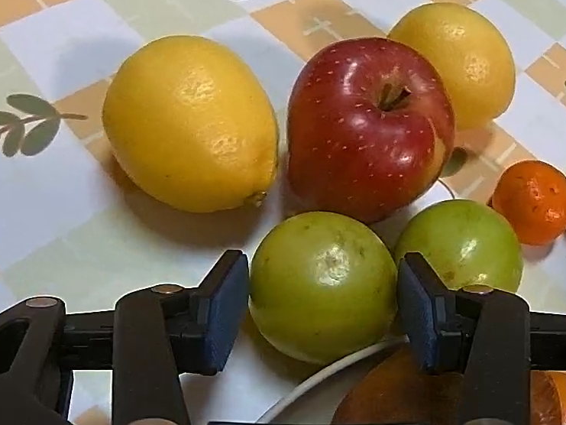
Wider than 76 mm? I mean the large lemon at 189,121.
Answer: No.
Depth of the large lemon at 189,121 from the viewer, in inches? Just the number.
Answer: 7
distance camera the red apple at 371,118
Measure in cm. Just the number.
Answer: 18
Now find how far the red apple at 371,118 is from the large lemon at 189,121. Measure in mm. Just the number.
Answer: 57
